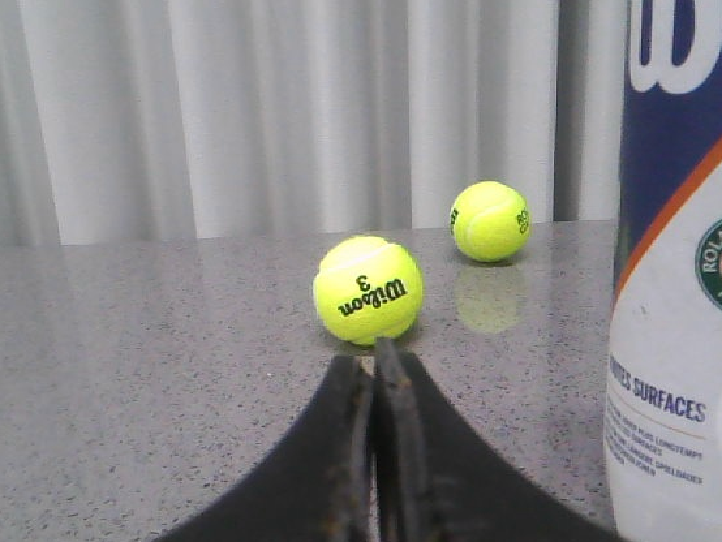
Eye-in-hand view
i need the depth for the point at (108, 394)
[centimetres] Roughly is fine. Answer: 36 centimetres
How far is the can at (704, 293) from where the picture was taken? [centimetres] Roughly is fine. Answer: 17 centimetres
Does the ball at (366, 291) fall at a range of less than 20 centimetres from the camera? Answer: no
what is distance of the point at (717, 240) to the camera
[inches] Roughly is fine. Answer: 7 inches
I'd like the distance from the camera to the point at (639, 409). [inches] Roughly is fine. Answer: 8 inches
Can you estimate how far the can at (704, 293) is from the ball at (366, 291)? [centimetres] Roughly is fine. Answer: 21 centimetres
